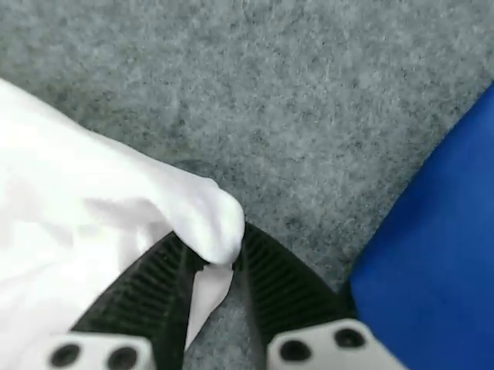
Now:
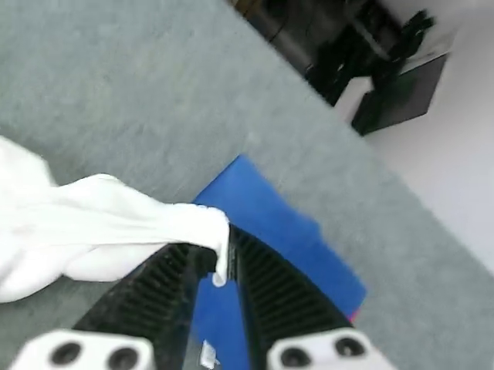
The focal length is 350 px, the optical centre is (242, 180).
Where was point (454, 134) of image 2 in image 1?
out of view
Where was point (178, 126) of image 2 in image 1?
[376, 28]
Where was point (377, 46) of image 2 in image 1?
out of view
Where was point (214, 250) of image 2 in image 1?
moved
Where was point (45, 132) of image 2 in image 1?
[105, 56]
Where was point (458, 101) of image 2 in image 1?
out of view
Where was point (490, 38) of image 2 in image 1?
out of view
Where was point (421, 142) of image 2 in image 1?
out of view
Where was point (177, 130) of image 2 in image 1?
[373, 37]
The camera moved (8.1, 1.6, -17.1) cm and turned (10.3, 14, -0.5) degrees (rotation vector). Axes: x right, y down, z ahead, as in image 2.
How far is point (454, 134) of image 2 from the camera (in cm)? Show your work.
Same point in image 1: out of view, so can't triangulate
Depth by eye ≈ 83.1 cm
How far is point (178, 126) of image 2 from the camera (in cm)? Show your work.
Same point in image 1: (376, 28)
Lens distortion: small
Corrected for the turn = (376, 28) rotated by (-10.3, -14, 0.5) degrees = (281, 105)
Parallax in x = 281 - 178 = 103 px
Pixels from centre = 281 - 242 = 39 px
Depth = (focal length · move right - pixels from centre · move ahead) / parallax = (350 · 8.1 - 39 · (-17.1)) / 103 = (2835 - (-666.9)) / 103 = 3501.9 / 103 = 34.0 cm
